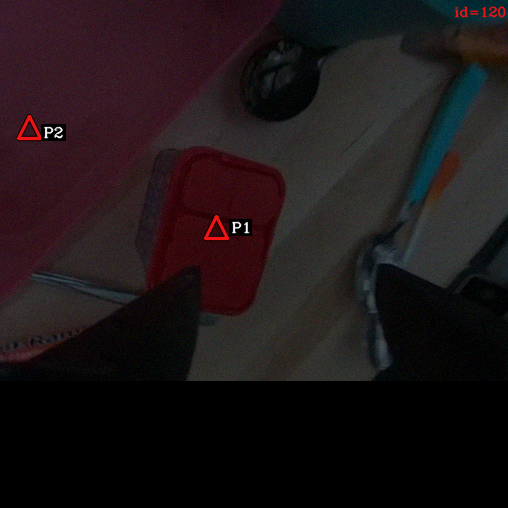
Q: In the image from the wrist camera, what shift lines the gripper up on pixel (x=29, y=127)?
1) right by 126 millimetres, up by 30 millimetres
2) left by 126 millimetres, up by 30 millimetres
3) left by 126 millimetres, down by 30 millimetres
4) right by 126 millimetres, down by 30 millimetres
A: 2)
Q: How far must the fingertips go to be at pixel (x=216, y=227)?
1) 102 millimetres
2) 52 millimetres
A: 2)
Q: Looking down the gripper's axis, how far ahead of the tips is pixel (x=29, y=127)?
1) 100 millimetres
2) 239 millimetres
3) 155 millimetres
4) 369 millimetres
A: 1)
